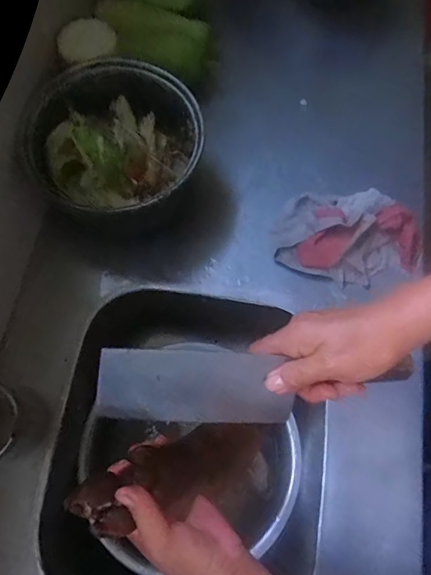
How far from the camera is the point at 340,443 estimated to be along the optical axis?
0.50 metres

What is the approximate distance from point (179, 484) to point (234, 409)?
10.00 inches

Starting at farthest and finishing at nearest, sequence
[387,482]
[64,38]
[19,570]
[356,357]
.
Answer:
[64,38], [387,482], [19,570], [356,357]

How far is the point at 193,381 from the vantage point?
0.34 m

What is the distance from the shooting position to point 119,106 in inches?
21.31

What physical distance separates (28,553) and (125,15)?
27.73 inches

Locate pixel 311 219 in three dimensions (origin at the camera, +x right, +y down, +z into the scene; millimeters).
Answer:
(127, -90, 536)

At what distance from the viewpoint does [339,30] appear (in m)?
0.68

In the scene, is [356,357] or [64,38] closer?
[356,357]

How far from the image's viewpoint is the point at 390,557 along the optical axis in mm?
440

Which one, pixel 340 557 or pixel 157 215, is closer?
pixel 340 557

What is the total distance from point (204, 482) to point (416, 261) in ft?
1.37

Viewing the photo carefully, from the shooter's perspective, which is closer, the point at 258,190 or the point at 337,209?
the point at 337,209

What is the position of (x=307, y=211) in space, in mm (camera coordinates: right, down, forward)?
(122, -100, 539)

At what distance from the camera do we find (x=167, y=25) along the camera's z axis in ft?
1.97

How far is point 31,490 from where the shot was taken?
46.6 cm

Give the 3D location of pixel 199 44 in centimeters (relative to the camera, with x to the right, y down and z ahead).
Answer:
(-2.4, -36.7, 61.5)

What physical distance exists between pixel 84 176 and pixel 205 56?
0.29 m

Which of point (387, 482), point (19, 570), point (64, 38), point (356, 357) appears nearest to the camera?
point (356, 357)

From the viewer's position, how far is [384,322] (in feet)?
1.00

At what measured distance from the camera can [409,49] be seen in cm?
65.5

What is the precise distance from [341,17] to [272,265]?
44.8cm

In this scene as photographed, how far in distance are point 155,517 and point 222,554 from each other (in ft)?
0.22
